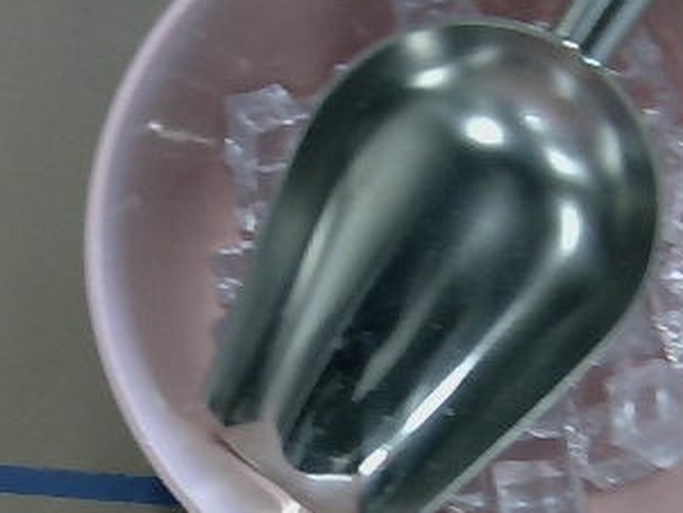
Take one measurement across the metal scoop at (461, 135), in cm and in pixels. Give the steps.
Physical size ≈ 8.9 cm
Edges: (338, 82), (657, 219)
Size in the image = √((657 - 338)² + (219 - 82)²) = 347 px
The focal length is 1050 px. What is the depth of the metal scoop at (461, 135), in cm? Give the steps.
Distance from the camera = focal length · physical size / size in the image = 1050 · 8.9 / 347 = 26.9 cm
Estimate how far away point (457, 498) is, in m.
0.321
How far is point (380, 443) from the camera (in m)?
0.300
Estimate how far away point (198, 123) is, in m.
0.318
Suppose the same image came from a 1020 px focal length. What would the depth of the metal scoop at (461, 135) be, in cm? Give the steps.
Distance from the camera = focal length · physical size / size in the image = 1020 · 8.9 / 347 = 26.2 cm
